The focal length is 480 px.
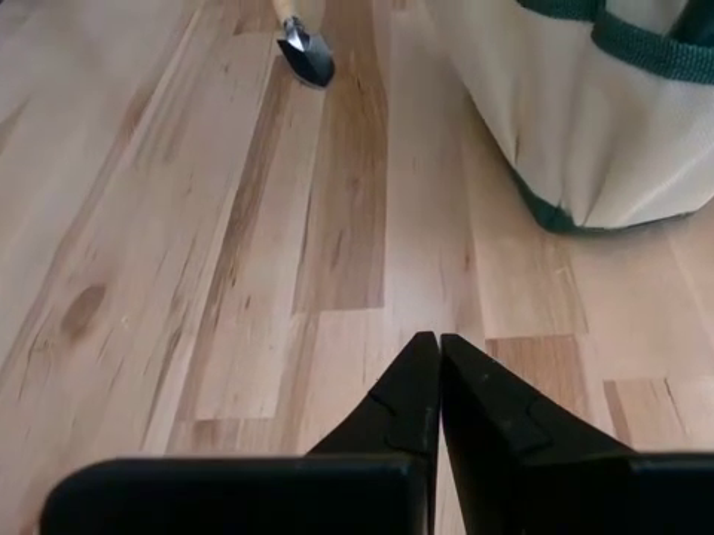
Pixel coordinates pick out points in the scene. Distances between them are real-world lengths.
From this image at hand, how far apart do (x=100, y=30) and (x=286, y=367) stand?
40.7 centimetres

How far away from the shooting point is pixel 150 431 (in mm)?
207

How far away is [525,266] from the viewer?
220mm

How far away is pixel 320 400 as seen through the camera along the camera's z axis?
20.0 cm

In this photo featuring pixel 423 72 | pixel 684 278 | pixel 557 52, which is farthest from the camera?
pixel 423 72

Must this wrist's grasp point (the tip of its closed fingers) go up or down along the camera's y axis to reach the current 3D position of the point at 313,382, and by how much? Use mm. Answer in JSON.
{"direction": "down", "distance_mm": 30}

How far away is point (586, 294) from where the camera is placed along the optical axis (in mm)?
205

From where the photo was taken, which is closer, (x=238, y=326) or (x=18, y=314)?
(x=238, y=326)

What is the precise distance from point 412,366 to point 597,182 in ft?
0.477

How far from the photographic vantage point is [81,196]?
31.0cm

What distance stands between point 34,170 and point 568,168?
1.099ft

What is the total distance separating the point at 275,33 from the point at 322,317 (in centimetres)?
28.1

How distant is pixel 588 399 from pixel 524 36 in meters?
0.142

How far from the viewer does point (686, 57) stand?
13.1 cm

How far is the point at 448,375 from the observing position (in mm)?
85

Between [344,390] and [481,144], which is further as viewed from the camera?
[481,144]

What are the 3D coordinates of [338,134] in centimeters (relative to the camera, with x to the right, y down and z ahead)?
(-1.1, -8.4, 30.4)

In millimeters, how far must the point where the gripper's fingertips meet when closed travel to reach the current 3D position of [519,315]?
110

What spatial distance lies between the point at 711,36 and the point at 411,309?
146 millimetres

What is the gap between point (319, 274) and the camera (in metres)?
0.240

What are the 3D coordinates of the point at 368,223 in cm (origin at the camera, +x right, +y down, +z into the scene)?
(0.7, -2.3, 25.4)

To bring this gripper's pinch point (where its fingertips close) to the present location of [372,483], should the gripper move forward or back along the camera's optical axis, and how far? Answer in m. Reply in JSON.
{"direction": "back", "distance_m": 0.074}

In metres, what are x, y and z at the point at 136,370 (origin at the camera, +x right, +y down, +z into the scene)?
(-0.100, 0.047, 0.226)

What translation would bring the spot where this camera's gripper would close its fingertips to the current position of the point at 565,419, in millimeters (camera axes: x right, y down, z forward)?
(8, 2, -45)

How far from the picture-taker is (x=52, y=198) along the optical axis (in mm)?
315

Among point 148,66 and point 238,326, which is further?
point 148,66

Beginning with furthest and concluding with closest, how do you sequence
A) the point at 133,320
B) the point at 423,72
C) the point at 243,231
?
the point at 423,72
the point at 243,231
the point at 133,320
